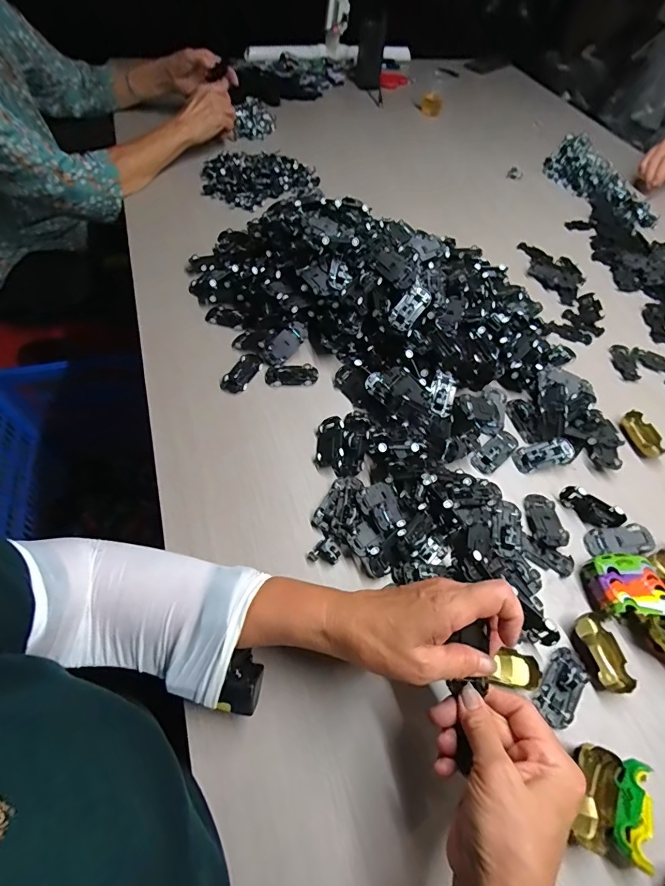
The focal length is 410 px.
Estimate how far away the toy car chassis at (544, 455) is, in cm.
48.0
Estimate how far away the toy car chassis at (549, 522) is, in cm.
43.9
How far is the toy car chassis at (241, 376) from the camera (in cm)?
52.9
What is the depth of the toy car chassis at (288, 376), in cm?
53.0
